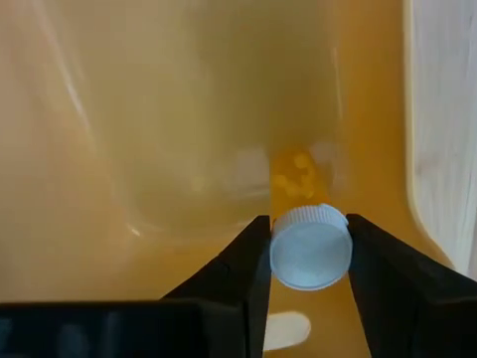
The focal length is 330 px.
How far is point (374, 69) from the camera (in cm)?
14.5
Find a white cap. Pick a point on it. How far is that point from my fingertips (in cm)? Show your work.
Where the fingertips would meet: at (315, 231), depth ≈ 10.9 cm
White cap: at (310, 247), depth ≈ 9.6 cm
Ahead = object depth - fingertip depth = 9.6 - 10.9 = -1.3 cm
Right of the fingertips ≈ -0.3 cm
Down from the fingertips ≈ 0.2 cm
Straight-line distance = √(ahead² + right² + down²) = √((-1.3)² + (-0.3)² + 0.2²) = 1.3 cm
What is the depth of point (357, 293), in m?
0.100
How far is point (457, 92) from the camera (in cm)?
15.5
